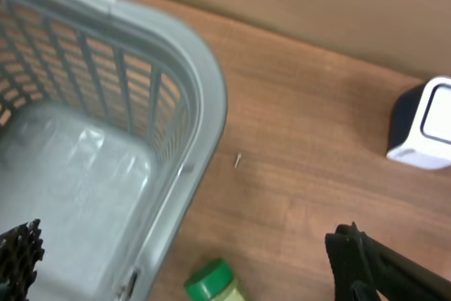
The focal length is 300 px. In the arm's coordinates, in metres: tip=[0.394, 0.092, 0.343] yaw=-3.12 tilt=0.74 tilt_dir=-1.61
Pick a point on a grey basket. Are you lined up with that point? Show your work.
Grey basket: at (38, 62)
Going straight down, the gripper lands at: (174, 233)
Gap right in the picture ≈ -0.156 m
Gap up in the picture ≈ 0.178 m
Picture right, in the arm's axes = (cos(yaw), sin(yaw)) = (cos(-3.12), sin(-3.12)) = (-1.000, -0.022)
Picture up, in the arm's axes = (-sin(yaw), cos(yaw)) = (0.022, -1.000)
Move = gap right * picture right + gap up * picture up = -0.156 * (-1.000, -0.022) + 0.178 * (0.022, -1.000) = (0.160, -0.175) m
Target = tip + move = (0.394, 0.092) + (0.160, -0.175) = (0.554, -0.083) m
Distance to move = sqrt(0.160^2 + (-0.175)^2) = 0.237 m
Lined up (within 0.02 m)? 0.237 >= 0.02, so no
